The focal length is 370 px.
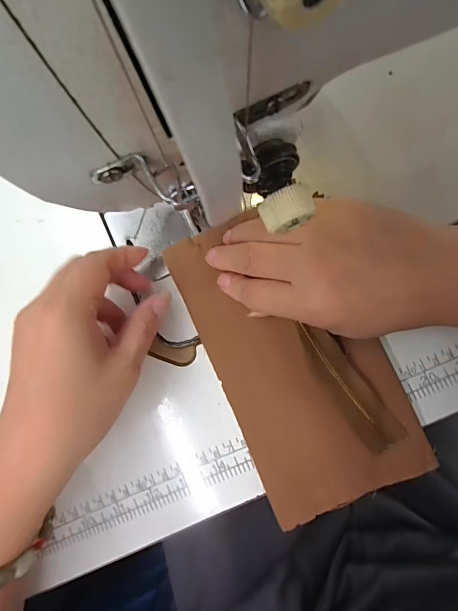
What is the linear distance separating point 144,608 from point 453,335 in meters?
0.705

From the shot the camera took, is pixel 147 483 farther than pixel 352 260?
Yes

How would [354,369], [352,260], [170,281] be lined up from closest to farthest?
1. [352,260]
2. [354,369]
3. [170,281]

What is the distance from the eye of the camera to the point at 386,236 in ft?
0.638

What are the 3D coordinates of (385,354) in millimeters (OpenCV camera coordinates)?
(106, 34, 251)

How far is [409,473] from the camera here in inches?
9.37

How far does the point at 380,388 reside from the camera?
0.246 metres

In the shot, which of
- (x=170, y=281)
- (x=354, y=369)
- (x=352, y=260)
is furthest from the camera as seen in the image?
(x=170, y=281)

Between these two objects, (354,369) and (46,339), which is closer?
(46,339)

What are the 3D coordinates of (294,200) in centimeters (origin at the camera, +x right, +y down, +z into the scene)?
(2.4, -3.8, 13.5)

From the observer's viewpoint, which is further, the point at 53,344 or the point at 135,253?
the point at 135,253

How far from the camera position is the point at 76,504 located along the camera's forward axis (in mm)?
261

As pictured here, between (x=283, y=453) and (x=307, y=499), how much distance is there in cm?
3.3

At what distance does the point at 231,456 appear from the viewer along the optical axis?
256 millimetres

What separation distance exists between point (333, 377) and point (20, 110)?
216mm

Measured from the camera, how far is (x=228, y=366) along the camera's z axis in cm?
26.1

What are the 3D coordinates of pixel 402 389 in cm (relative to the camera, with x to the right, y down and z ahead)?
(11.6, 5.6, 24.7)

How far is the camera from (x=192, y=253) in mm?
268

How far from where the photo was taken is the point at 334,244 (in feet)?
0.635

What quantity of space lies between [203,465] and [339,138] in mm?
253

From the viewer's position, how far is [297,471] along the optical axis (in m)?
0.248

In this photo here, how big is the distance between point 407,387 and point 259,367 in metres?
0.099

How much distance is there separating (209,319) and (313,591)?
0.272m
